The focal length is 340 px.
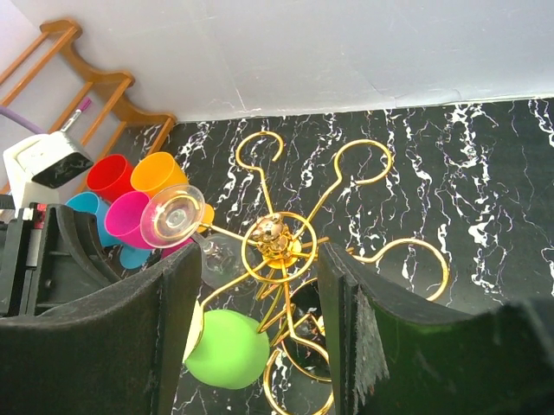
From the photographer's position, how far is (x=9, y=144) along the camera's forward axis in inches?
27.93

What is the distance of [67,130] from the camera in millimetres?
763

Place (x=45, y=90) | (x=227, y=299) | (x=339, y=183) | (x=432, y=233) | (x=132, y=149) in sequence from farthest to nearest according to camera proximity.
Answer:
1. (x=132, y=149)
2. (x=45, y=90)
3. (x=339, y=183)
4. (x=227, y=299)
5. (x=432, y=233)

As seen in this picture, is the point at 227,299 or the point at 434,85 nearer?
the point at 227,299

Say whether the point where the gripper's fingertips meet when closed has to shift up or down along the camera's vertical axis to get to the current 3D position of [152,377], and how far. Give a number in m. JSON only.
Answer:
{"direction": "down", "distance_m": 0.027}

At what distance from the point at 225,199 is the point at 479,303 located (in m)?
0.489

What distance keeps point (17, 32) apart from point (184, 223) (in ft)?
2.385

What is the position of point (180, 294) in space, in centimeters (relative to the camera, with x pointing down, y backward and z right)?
(2.8, -11.4, -3.3)

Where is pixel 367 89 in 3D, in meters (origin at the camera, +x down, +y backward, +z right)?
(-0.256, -0.715, 0.189)

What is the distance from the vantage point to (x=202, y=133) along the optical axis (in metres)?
0.852

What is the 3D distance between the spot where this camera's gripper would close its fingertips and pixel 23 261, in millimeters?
203

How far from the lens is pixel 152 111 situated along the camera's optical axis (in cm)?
90.6

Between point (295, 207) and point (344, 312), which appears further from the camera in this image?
point (295, 207)

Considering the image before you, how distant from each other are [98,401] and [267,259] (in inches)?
8.98

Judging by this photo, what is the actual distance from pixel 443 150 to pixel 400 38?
22.0cm

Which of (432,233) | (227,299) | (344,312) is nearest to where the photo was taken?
(344,312)

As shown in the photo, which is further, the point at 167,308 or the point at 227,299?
the point at 227,299

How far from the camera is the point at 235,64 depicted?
2.411 ft

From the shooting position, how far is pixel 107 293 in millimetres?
87

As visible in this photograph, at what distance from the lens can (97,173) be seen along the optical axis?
0.635 meters

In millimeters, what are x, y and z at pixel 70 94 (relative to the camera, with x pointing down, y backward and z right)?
(-285, -827, -508)

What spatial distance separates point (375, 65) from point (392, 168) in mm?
208

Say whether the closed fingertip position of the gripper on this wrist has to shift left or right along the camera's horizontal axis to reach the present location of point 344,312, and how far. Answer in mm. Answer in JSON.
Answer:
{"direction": "right", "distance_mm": 28}

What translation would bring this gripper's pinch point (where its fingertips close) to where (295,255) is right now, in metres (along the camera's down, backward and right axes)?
(0.021, -0.139, 0.023)

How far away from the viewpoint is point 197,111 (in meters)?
0.874

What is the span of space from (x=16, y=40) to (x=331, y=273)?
2.989ft

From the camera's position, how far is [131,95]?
0.877m
